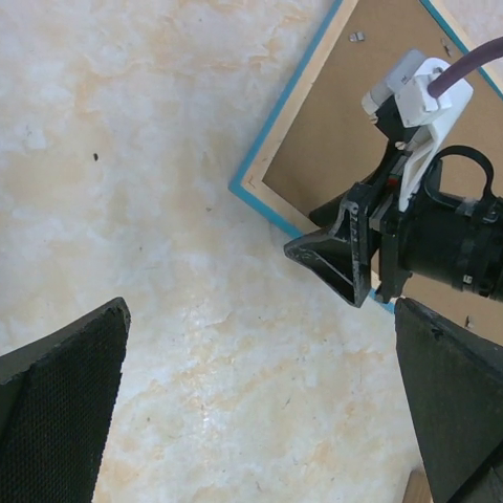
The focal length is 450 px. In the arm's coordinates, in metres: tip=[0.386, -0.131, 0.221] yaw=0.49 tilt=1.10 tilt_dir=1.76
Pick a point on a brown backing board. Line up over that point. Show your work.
Brown backing board: pixel (330, 151)
Spot straight below the gripper: (117, 314)
Offset right in the image ~ 0.182 m
Offset up in the image ~ 0.151 m
Image right, in the arm's axes = (cos(yaw), sin(yaw)) = (cos(0.49), sin(0.49)) = (0.882, 0.471)
Image up, in the arm's axes = (-sin(yaw), cos(yaw)) = (-0.471, 0.882)
Move = offset right * image right + offset up * image up = 0.182 * (0.882, 0.471) + 0.151 * (-0.471, 0.882) = (0.089, 0.219) m
New position = tip + move = (0.386, -0.131) + (0.089, 0.219) = (0.475, 0.088) m
Distance to move = sqrt(0.089**2 + 0.219**2) = 0.236 m
Lined up to begin with (within 0.02 m)? 0.236 >= 0.02, so no
